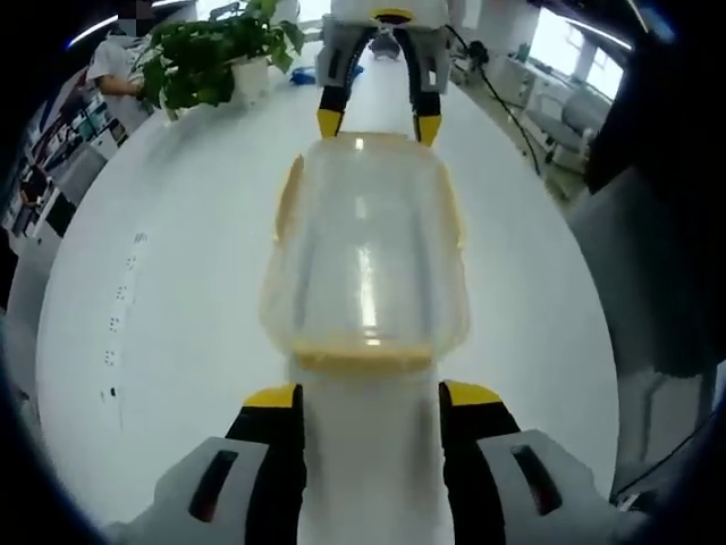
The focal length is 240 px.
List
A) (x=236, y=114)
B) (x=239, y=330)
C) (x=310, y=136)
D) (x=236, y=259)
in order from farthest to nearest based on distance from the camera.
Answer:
(x=236, y=114) > (x=310, y=136) > (x=236, y=259) > (x=239, y=330)

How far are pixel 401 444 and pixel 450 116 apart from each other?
19.36 inches

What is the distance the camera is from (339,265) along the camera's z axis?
214mm

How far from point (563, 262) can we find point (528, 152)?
230.5 centimetres

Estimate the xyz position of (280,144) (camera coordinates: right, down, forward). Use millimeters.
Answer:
(-130, -185, 295)

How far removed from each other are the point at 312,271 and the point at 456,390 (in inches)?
6.16

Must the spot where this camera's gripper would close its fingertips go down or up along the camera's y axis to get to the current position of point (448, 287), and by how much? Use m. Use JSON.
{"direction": "up", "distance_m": 0.037}

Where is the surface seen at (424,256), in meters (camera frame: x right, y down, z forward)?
(0.050, -0.015, 0.218)

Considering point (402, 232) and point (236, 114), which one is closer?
point (402, 232)

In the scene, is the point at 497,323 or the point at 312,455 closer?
the point at 312,455

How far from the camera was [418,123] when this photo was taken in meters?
0.174

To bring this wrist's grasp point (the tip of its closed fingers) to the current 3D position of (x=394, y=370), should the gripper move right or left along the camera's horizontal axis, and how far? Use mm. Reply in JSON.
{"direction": "right", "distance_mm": 20}

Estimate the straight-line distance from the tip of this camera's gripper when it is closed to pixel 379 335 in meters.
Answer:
0.062

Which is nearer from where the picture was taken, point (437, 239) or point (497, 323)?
point (497, 323)

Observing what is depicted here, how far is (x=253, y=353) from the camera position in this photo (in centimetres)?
16.4

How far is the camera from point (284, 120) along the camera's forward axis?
1.097 ft

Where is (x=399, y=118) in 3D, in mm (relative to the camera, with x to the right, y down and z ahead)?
(49, -258, 342)

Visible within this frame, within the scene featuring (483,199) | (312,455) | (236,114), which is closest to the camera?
(312,455)

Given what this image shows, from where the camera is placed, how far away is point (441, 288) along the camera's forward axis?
20.1 centimetres

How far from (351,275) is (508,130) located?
2764mm

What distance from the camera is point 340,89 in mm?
151

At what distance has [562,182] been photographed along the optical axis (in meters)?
1.565

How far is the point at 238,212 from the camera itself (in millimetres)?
231

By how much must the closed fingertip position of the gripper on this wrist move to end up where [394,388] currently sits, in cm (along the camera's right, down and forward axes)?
(1.9, 3.3, 3.4)

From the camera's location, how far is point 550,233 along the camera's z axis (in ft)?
0.785

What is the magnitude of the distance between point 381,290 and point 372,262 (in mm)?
27

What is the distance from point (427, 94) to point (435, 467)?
289 millimetres
